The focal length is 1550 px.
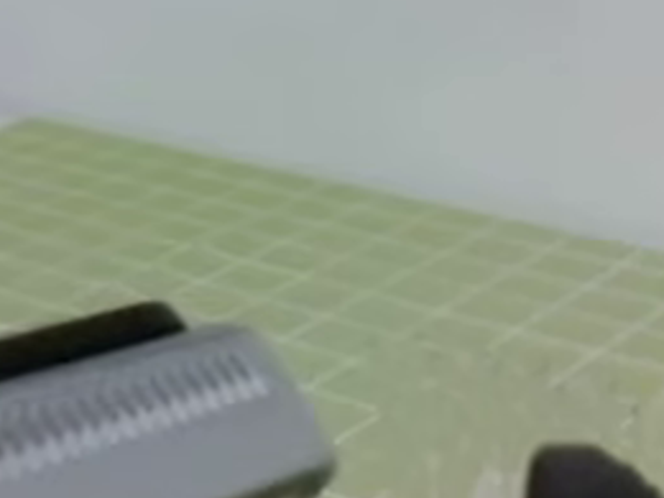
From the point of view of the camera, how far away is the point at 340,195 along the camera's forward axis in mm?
1023

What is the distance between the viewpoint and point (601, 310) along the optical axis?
0.853 meters

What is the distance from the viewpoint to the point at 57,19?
114.3 cm

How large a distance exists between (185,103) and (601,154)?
31.2 cm

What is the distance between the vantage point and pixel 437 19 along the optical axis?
3.142 feet

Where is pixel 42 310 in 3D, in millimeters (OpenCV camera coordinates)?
(-160, 34, 848)

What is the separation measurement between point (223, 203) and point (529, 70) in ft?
0.696

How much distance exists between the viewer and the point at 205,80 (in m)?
1.081

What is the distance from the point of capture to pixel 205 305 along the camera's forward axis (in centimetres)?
85.6

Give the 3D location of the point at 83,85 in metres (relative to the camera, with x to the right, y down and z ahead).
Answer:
(-0.185, -0.123, 1.151)

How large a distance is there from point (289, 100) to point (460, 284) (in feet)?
0.726

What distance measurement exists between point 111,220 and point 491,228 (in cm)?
23.6

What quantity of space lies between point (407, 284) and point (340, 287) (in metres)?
0.037

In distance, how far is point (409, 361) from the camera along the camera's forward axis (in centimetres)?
79.0

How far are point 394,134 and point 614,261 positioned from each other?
0.169 meters

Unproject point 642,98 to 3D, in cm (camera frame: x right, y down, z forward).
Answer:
(17.1, -8.4, 90.3)

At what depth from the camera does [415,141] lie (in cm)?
99.9

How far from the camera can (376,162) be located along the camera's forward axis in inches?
40.23
